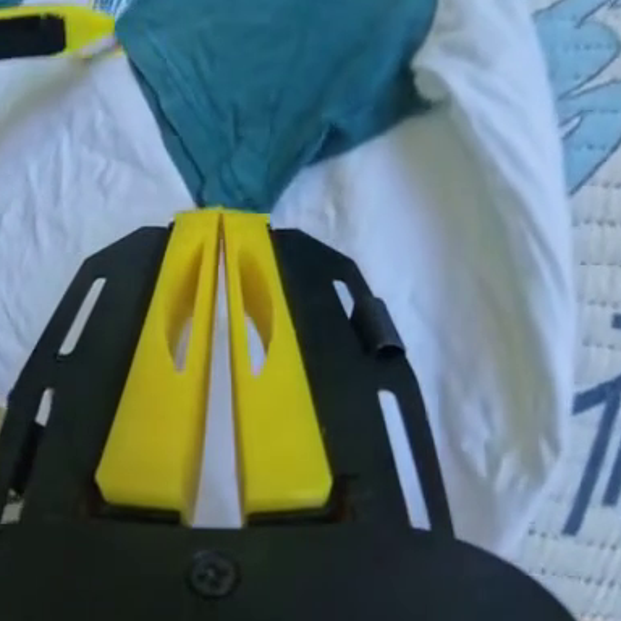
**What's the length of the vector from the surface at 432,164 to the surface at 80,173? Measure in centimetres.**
20.8 cm.

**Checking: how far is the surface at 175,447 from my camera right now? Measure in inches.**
2.6 in.

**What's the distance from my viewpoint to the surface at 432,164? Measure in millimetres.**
162 mm.

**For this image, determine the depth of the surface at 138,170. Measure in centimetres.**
22.3 cm.

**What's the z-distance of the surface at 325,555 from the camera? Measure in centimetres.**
5.4 cm.

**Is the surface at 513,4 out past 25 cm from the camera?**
No.

